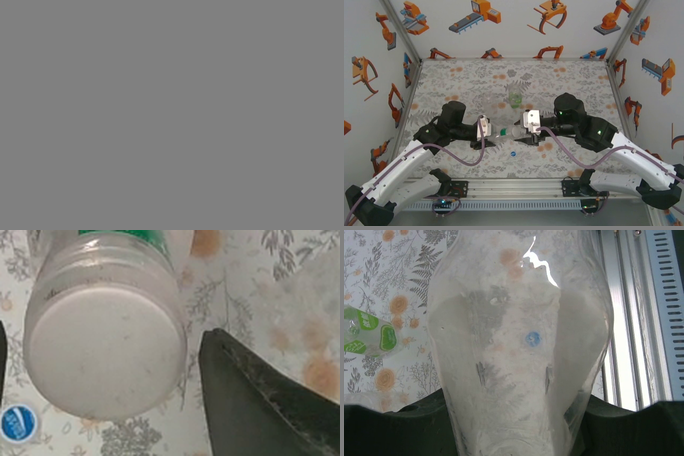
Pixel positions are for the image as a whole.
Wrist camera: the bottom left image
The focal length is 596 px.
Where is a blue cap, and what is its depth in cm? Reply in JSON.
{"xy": [18, 423], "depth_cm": 43.4}
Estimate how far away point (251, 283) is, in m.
0.55
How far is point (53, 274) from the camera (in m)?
0.14
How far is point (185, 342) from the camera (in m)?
0.14
